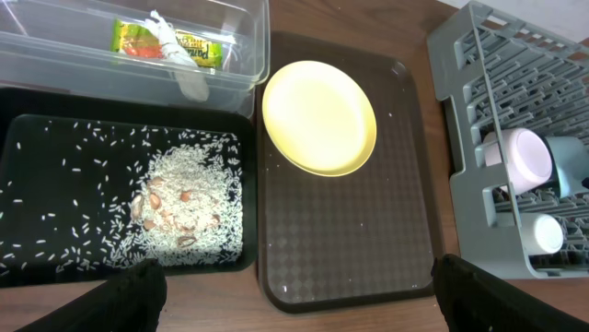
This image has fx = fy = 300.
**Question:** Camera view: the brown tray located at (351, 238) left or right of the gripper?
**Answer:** right

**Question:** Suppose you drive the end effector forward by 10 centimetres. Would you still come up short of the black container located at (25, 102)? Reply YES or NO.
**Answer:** YES

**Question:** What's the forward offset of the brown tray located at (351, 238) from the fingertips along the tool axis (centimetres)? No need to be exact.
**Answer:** 26 centimetres

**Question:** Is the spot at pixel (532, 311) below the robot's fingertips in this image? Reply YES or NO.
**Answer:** YES

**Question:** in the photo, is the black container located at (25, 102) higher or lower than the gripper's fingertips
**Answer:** higher

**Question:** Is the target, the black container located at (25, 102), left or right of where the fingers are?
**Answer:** left

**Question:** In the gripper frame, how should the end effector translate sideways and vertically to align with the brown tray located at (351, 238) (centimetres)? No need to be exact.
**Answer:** right 8 centimetres; down 21 centimetres

